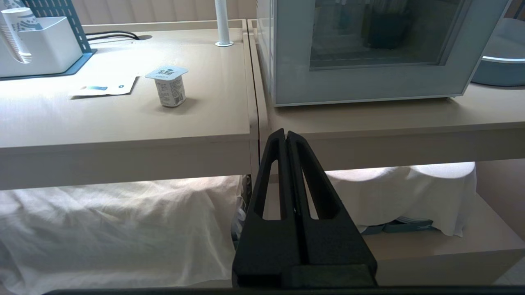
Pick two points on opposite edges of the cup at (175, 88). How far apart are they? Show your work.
Actual span ≈ 7.7 cm
Opposite edges: (162, 66), (183, 102)
Span in the image = √((183 - 162)² + (102 - 66)²) = 42 px
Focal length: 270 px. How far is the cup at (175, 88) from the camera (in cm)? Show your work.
Distance = focal length · actual span / span in the image = 270 · 7.7 / 42 = 49.5 cm
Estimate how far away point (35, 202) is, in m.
0.76
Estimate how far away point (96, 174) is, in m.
0.49
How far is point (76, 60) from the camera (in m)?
0.73
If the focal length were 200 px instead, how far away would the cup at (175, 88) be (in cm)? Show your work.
Distance = focal length · actual span / span in the image = 200 · 7.7 / 42 = 36.7 cm
